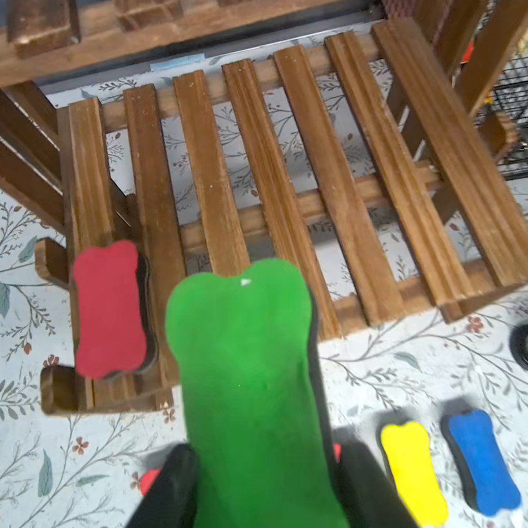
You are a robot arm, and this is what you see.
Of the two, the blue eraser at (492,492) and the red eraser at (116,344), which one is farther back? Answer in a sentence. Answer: Ranking the blue eraser at (492,492) and the red eraser at (116,344) by depth, the farther comes out as the blue eraser.
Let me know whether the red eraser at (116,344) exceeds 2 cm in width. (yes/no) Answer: Yes.
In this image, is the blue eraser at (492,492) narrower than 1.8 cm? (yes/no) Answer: No.
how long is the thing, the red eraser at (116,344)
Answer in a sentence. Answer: Along its longest axis, the red eraser at (116,344) measures 6.7 cm.
